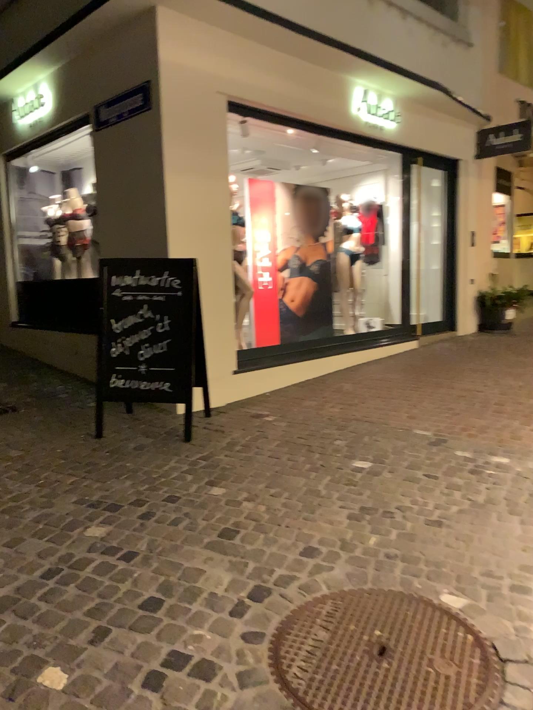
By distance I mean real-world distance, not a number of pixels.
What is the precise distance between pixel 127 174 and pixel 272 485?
289cm

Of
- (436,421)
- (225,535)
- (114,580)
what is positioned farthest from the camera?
(436,421)

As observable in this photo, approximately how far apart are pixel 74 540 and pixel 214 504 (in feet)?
2.26

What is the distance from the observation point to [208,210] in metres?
4.74

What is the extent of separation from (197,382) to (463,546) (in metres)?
2.59

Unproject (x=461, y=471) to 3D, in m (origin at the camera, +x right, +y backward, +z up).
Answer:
(1.12, -3.35, -0.71)

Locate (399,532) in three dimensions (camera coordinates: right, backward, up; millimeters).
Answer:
(611, -2670, -843)

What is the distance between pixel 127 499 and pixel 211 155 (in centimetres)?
289

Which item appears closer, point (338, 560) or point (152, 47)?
point (338, 560)

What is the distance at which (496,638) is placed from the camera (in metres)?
1.95

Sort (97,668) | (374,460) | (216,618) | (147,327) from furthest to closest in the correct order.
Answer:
(147,327) > (374,460) > (216,618) > (97,668)

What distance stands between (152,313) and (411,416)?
2043 mm

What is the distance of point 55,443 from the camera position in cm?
388

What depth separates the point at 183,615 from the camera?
6.93ft

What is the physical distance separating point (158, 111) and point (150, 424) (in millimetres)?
2319

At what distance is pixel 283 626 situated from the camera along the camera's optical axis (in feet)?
6.72

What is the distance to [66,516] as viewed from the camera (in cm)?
288

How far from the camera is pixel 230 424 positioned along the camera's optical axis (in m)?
4.34

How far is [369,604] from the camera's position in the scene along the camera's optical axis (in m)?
2.15

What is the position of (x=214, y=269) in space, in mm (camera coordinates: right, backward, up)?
(-422, -4805, 640)

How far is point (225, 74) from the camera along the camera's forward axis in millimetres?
4766

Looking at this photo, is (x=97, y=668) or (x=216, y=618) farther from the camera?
(x=216, y=618)
